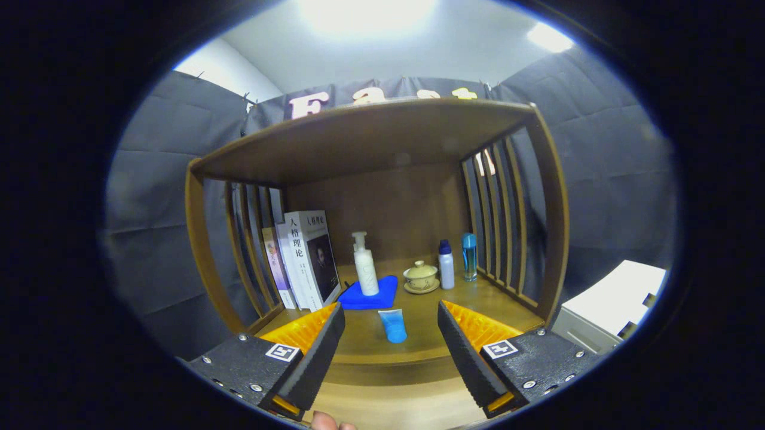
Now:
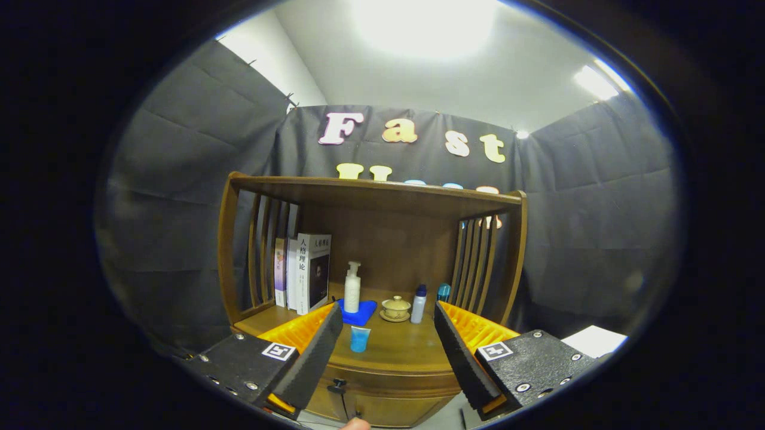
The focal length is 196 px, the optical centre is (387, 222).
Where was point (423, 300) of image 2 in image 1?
[450, 258]
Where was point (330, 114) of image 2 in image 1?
[292, 101]
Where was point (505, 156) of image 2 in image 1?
hidden
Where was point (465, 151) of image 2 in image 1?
hidden
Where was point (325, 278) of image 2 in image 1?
[331, 262]
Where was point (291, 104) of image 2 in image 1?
[250, 103]
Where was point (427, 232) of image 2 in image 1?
[430, 184]
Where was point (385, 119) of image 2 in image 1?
[351, 92]
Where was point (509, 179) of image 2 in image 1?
hidden
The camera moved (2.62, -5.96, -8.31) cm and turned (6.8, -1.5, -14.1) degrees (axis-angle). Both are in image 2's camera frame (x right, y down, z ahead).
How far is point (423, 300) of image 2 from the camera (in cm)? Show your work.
In image 1: (450, 258)
Lens distortion: too large to triangulate
Depth by eye ≈ 49.2 cm
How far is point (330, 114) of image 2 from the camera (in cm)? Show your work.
In image 1: (292, 101)
Lens distortion: too large to triangulate
Depth by eye ≈ 114.2 cm
